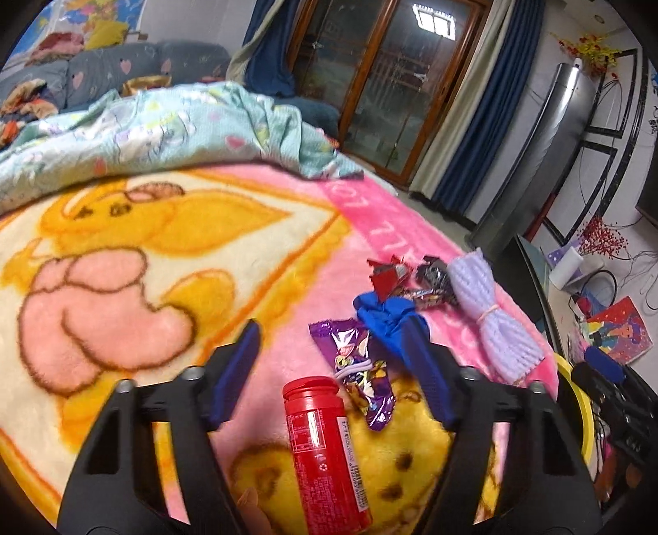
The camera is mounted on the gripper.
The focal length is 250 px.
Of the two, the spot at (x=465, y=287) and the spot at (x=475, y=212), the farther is the spot at (x=475, y=212).
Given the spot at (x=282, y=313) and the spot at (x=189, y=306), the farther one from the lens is the spot at (x=282, y=313).
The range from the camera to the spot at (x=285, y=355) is 16 centimetres.
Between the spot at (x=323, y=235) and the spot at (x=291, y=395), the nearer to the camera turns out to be the spot at (x=291, y=395).
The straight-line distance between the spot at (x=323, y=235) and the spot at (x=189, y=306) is 17 centimetres.
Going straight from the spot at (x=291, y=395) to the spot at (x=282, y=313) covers 7 centimetres.
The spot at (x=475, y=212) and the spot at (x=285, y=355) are 230 centimetres apart.
